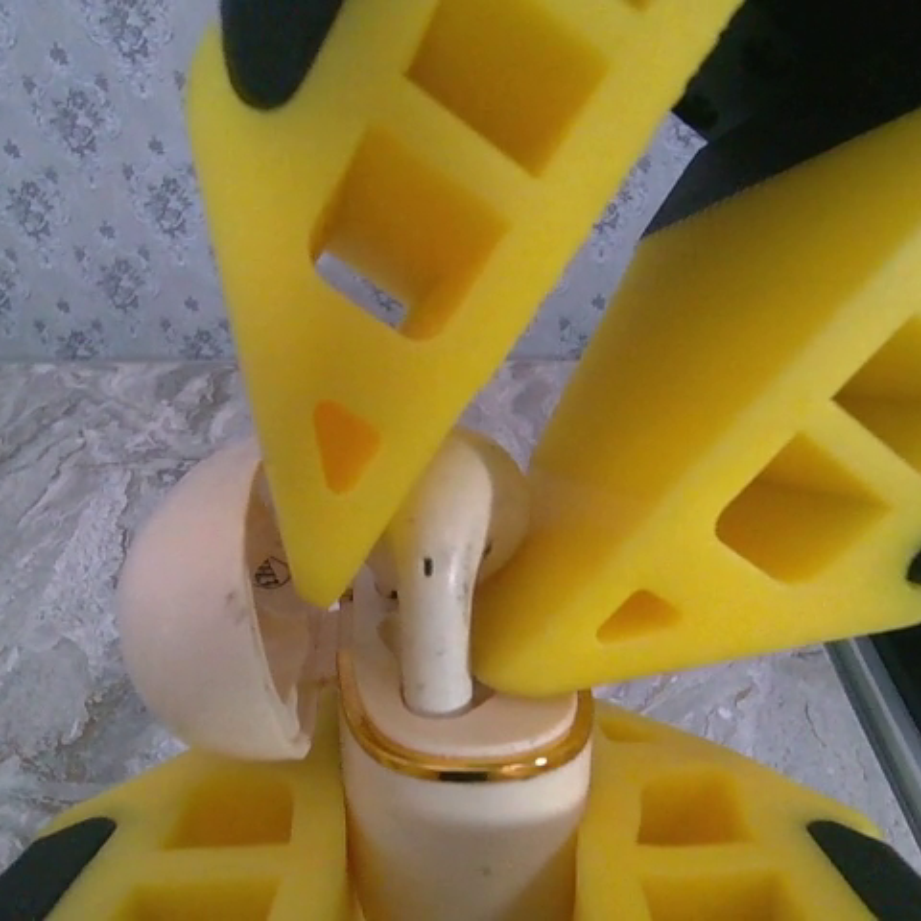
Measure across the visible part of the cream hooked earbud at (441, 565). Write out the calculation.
Real span ≈ 2.2 cm
Edges: (402, 689), (483, 435)
Span in the image = √((483 − 402)² + (689 − 435)²) = 267 px
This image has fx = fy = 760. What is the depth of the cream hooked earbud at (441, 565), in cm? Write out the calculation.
Distance from the camera = focal length × real span ÷ span in the image = 760 × 2.2 ÷ 267 = 6.3 cm
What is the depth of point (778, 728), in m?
0.313
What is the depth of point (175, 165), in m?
0.547
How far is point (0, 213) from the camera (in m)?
0.579
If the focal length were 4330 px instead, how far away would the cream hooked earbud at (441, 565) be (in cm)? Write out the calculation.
Distance from the camera = focal length × real span ÷ span in the image = 4330 × 2.2 ÷ 267 = 35.7 cm
